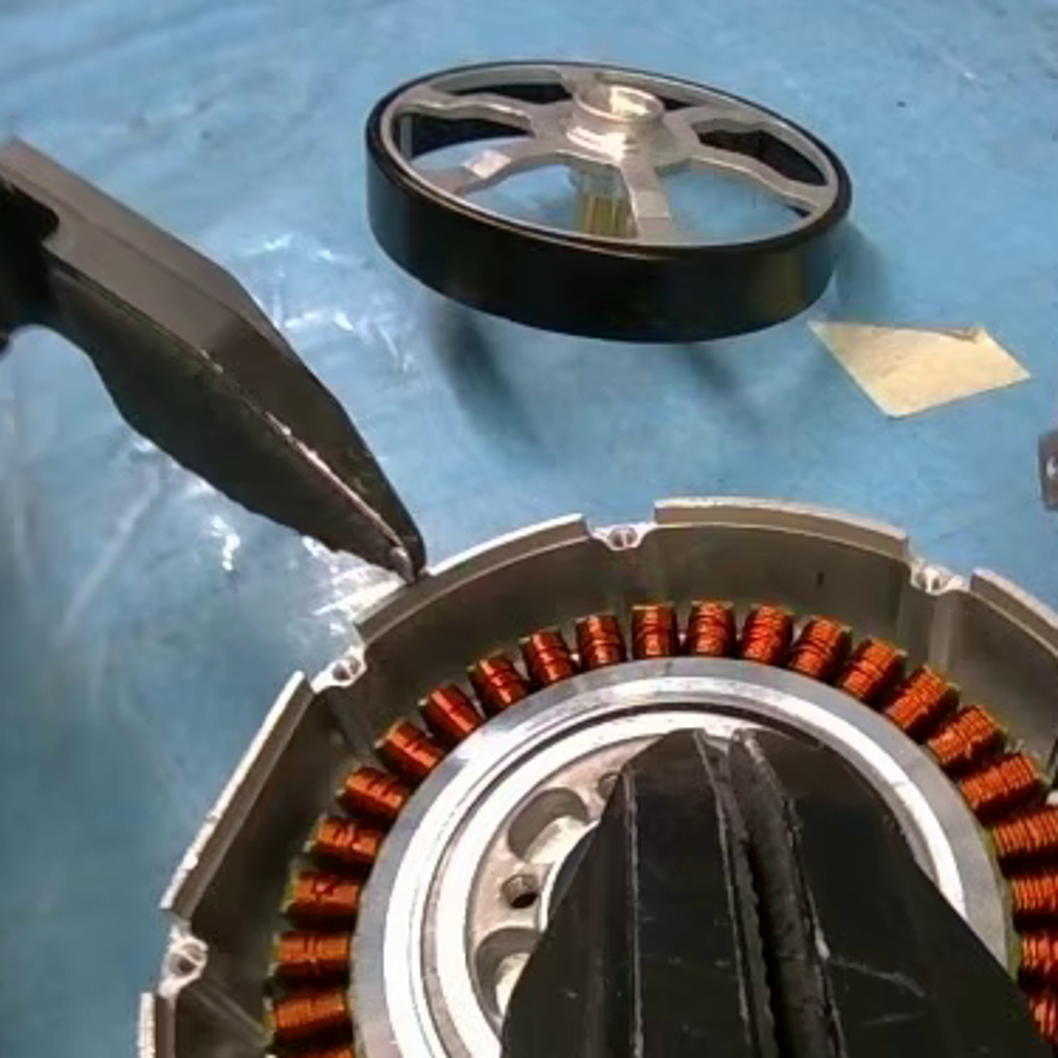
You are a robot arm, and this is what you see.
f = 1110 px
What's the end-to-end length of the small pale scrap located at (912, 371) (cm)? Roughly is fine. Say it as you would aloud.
three centimetres

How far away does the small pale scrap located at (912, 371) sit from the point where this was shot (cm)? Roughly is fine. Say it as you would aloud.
eighteen centimetres

